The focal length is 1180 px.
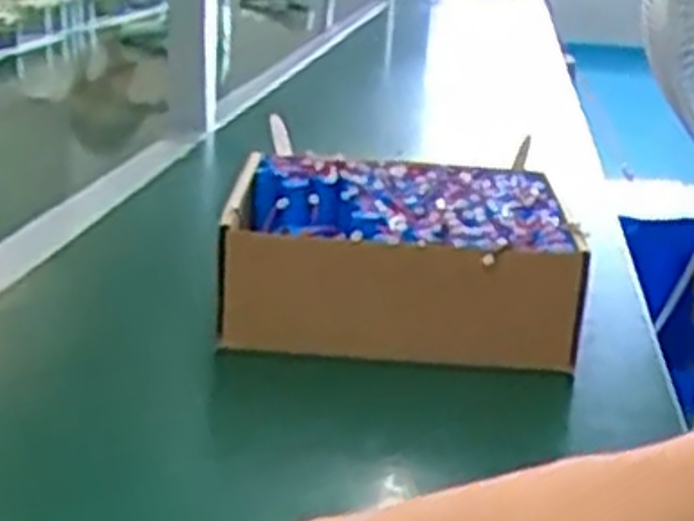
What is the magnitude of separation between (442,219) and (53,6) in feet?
6.309

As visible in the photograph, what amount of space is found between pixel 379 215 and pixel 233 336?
12.6 centimetres

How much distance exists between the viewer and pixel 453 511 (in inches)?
11.25

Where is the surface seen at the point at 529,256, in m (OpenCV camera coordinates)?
(0.098, -0.002, 0.637)

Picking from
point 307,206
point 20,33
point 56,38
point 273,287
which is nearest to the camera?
point 273,287

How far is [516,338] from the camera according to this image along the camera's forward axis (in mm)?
654

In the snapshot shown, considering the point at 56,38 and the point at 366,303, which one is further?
the point at 56,38

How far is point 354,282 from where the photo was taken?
24.76 inches

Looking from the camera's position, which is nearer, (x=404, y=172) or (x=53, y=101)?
(x=404, y=172)

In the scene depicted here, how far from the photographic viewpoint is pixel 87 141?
9.564ft

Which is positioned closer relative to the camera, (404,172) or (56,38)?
(404,172)

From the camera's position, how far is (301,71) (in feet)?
6.393

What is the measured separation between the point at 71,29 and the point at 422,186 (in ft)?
5.803

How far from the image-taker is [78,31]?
2.395m

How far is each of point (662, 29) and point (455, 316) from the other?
37.2 centimetres

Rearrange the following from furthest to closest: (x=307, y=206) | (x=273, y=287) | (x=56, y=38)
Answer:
1. (x=56, y=38)
2. (x=307, y=206)
3. (x=273, y=287)

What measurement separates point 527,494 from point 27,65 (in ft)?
6.572

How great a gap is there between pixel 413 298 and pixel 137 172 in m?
0.496

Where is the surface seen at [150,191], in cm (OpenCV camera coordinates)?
(-16.9, -5.9, 102.4)

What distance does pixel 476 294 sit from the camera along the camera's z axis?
641mm

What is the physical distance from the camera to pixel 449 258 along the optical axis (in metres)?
0.640

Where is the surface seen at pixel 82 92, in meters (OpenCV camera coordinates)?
(-0.599, -0.379, 2.694)

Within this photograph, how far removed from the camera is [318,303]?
622mm
